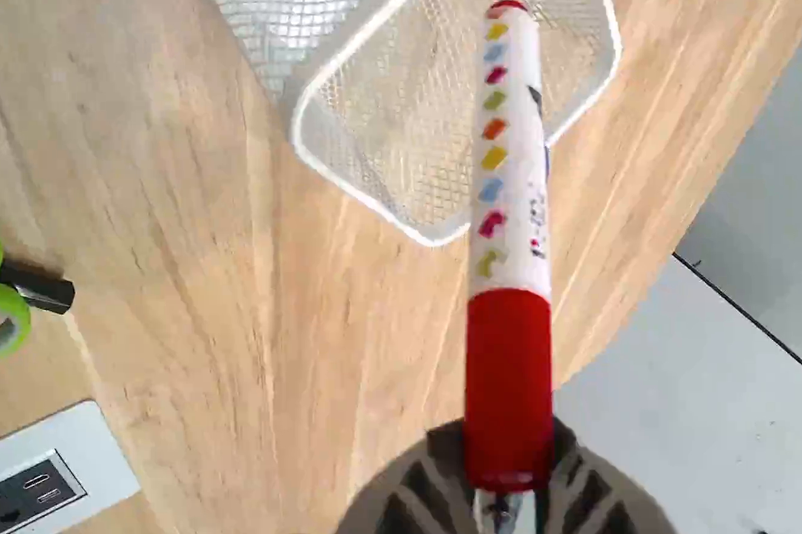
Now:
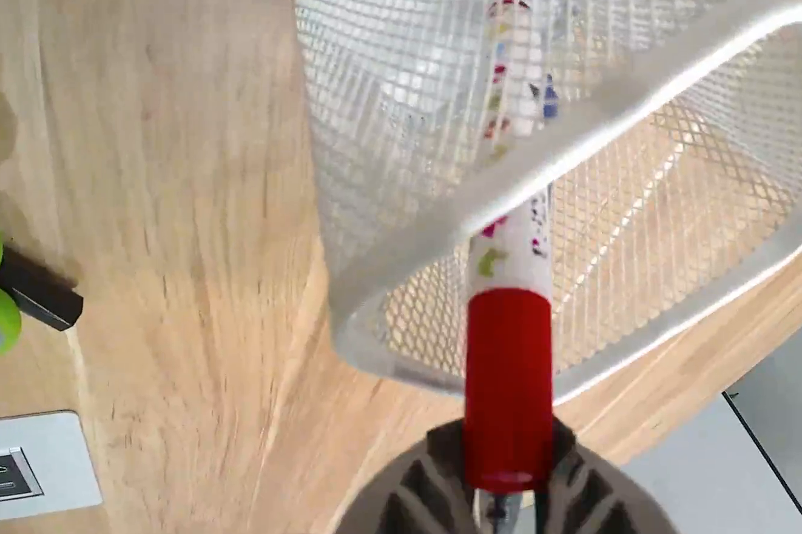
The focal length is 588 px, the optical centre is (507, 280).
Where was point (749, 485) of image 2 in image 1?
[733, 341]
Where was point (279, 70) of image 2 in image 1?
[174, 42]
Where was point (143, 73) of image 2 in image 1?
[71, 75]
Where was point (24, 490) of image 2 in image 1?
[69, 494]
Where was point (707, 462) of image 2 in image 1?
[690, 333]
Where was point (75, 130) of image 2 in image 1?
[30, 137]
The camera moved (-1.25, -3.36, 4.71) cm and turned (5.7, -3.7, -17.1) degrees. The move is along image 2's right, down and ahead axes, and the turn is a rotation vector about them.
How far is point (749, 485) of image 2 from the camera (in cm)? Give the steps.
In image 1: (733, 341)
Lens distortion: too large to triangulate
Estimated depth ≈ 196.8 cm
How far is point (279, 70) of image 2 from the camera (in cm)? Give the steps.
In image 1: (174, 42)
Lens distortion: too large to triangulate
Estimated depth ≈ 17.2 cm
